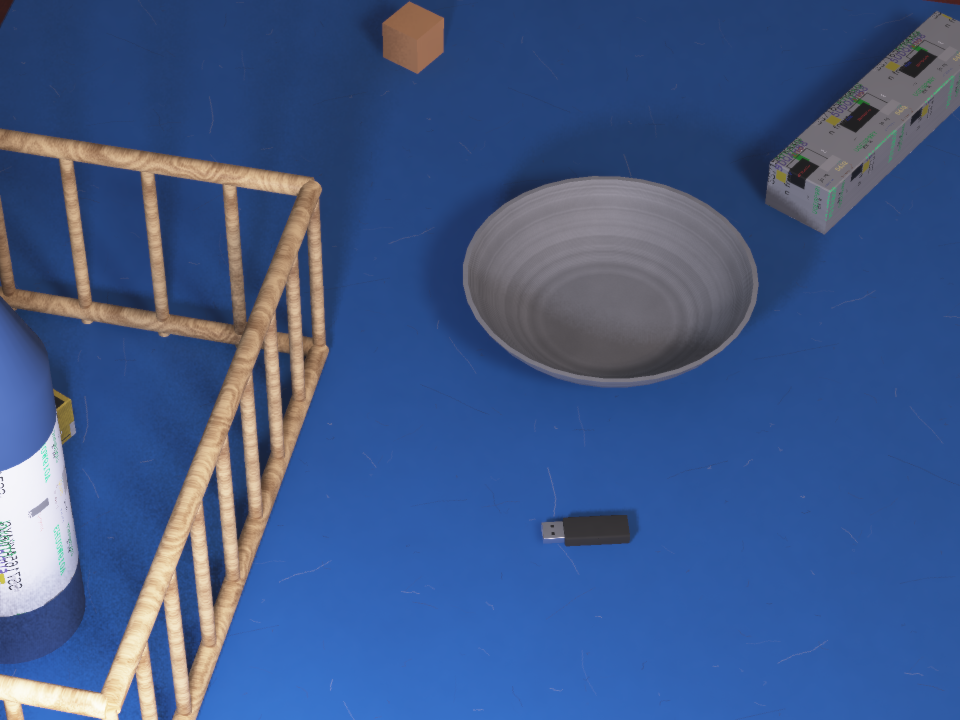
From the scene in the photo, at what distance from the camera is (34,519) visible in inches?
52.49

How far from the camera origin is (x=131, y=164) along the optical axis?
58.01 inches

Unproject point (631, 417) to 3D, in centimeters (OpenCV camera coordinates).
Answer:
(8.7, 3.3, 153.0)

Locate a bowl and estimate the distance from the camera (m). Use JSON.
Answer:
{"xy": [610, 280], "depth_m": 1.603}

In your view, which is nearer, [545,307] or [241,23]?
[545,307]

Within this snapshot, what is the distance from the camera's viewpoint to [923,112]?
1677 millimetres

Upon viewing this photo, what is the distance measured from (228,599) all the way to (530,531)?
17.4 cm

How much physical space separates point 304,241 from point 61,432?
21.4cm

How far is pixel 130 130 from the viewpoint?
5.579ft

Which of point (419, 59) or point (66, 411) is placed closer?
point (66, 411)

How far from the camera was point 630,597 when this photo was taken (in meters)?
1.438

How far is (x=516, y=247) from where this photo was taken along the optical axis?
1599 mm

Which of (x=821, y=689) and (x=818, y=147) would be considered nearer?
(x=821, y=689)

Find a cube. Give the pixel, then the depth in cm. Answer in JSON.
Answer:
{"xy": [413, 37], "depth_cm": 172.3}

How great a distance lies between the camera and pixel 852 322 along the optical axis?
5.203 feet

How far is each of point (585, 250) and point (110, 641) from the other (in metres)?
0.395

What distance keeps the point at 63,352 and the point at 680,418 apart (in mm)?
365

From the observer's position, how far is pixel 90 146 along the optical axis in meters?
1.477

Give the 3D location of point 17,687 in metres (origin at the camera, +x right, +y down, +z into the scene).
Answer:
(-0.212, 0.150, 1.218)
